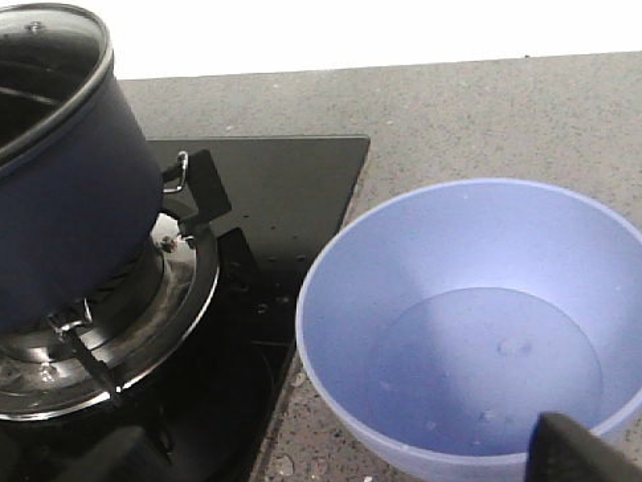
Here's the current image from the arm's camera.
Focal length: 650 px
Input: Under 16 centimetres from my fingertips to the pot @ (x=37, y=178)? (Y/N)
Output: N.
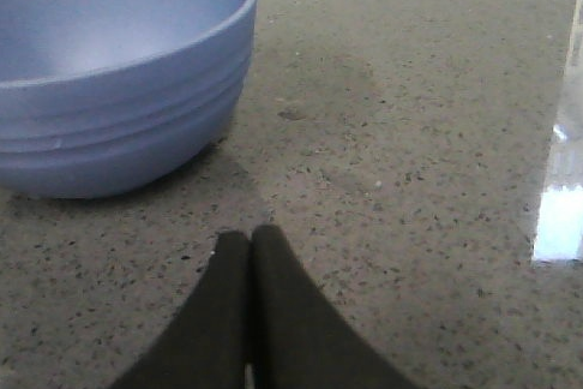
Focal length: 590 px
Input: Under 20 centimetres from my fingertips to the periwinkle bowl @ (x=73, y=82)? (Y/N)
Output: Y.
